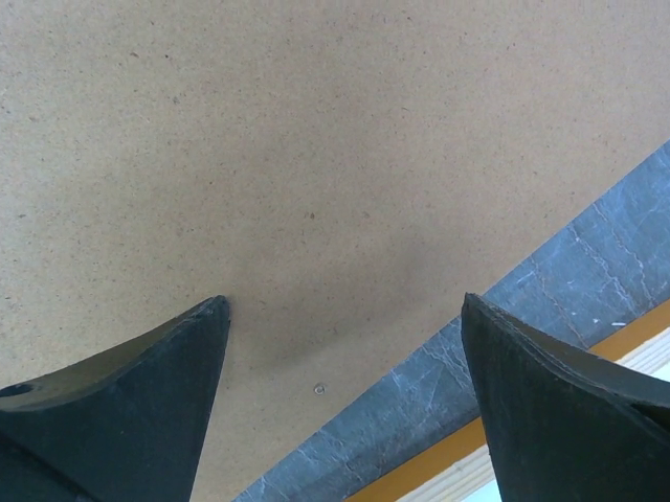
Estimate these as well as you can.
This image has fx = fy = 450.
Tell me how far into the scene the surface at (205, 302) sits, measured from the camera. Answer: 136 millimeters
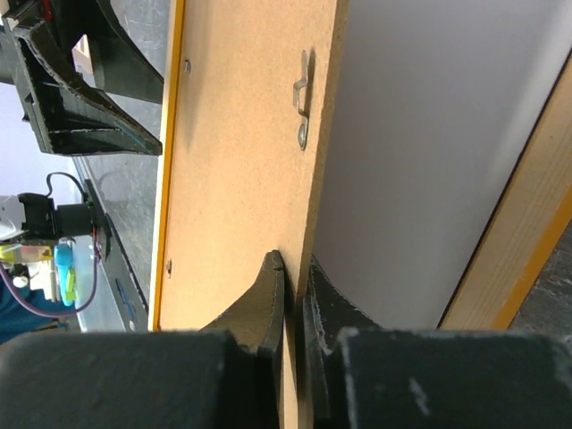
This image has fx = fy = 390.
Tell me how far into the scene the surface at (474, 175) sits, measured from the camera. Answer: 148 millimeters
